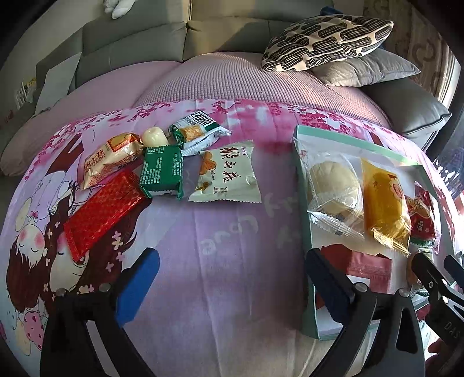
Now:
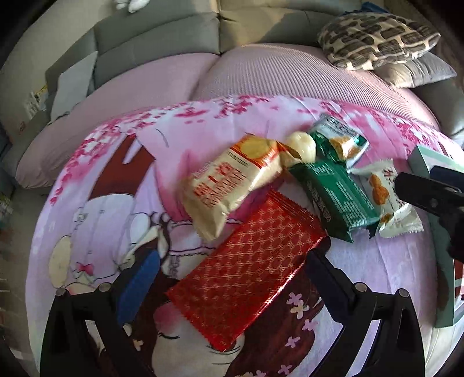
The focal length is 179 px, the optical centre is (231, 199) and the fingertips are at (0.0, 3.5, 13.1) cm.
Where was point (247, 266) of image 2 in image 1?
[96, 209]
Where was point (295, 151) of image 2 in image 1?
[140, 139]
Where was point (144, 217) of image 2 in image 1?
[67, 183]
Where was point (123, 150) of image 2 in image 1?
[71, 144]
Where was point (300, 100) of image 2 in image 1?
[198, 102]
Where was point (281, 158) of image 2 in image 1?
[135, 145]
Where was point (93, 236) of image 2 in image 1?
[42, 196]
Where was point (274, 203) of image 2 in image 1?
[123, 174]
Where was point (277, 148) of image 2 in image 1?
[130, 138]
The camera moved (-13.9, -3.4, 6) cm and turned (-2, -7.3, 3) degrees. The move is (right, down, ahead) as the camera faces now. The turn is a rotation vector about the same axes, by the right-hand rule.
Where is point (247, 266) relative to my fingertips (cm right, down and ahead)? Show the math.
In image 1: (96, 209)
Lens distortion: too large to triangulate
Estimated depth ≈ 11.6 cm
Right of the camera ≈ 1.1 cm
Down from the camera ≈ 4.6 cm
Offset = (right, down, depth) - fingertips = (1.1, 4.6, 11.6) - (0.0, 3.5, 13.1) = (1.1, 1.1, -1.5) cm
Between the fingers? yes
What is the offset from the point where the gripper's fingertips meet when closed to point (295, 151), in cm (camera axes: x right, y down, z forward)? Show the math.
In image 1: (140, 139)
Lens distortion: too large to triangulate
Estimated depth ≈ 13.8 cm
Right of the camera ≈ 5.3 cm
Down from the camera ≈ -4.0 cm
Offset = (right, down, depth) - fingertips = (5.3, -4.0, 13.8) - (0.0, 3.5, 13.1) = (5.3, -7.5, 0.7) cm
Between the fingers? no
